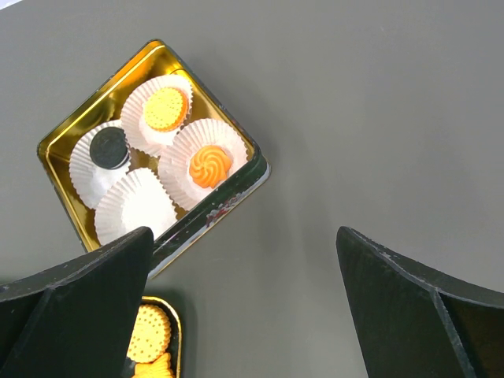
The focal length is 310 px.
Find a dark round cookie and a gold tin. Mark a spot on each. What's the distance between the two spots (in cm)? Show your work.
Dark round cookie: at (109, 153), depth ≈ 33.0 cm
Gold tin: at (156, 59), depth ≈ 31.4 cm
Offset across the image ≈ 11.0 cm
Depth offset = 33.0 - 31.4 = 1.6 cm
Straight-line distance = √(offset across the image² + depth offset²) = √(11.0² + 1.6²) = 11.1 cm
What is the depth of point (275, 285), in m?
0.269
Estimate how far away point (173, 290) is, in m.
0.293
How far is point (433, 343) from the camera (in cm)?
7.2
